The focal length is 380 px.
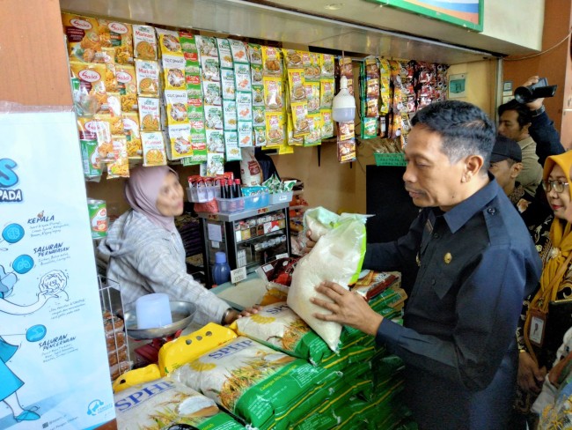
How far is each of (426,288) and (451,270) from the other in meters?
0.13

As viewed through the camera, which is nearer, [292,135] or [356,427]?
[356,427]

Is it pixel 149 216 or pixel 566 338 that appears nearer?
pixel 566 338

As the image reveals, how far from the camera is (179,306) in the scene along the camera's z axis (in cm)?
173

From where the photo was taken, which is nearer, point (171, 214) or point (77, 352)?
point (77, 352)

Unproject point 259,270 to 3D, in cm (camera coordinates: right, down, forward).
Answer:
(-13, 27, 186)

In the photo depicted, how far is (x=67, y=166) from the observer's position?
627 millimetres

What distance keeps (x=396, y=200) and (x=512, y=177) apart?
0.84 m

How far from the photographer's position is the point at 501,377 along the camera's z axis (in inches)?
52.6

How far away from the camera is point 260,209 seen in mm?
2377

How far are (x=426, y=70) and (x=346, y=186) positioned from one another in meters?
1.42

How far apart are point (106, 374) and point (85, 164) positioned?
84 centimetres

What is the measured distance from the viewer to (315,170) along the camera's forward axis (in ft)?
13.8

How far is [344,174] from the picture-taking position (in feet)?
13.6

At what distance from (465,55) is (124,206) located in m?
2.99

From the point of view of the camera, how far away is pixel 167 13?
5.14 feet

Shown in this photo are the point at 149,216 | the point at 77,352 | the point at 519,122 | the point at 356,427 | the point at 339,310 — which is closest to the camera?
the point at 77,352

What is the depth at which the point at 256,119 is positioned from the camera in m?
2.06

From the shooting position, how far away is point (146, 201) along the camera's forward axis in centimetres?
204

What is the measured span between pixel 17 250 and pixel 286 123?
71.0 inches

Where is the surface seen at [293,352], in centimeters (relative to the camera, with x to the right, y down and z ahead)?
(3, 49, 135)

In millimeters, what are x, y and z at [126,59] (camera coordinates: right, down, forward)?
(-634, -617, 1520)

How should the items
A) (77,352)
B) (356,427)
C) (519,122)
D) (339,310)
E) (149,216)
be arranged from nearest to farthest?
(77,352)
(339,310)
(356,427)
(149,216)
(519,122)
